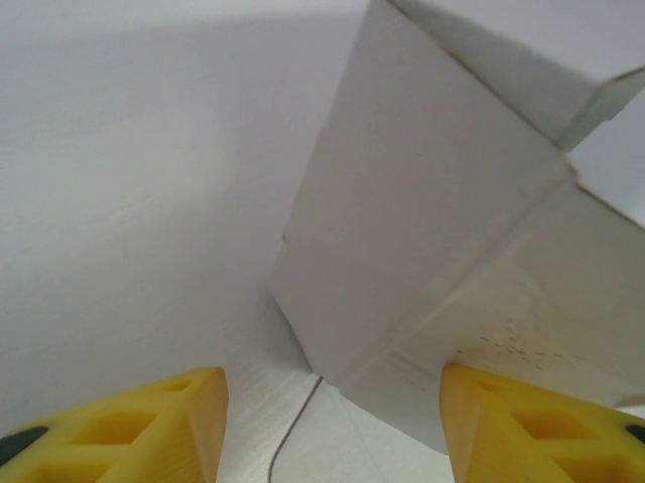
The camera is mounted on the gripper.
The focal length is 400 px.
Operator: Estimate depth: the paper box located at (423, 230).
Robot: 7.5 centimeters.
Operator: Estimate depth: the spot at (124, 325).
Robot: 11.8 centimeters.
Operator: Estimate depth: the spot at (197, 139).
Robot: 14.7 centimeters.
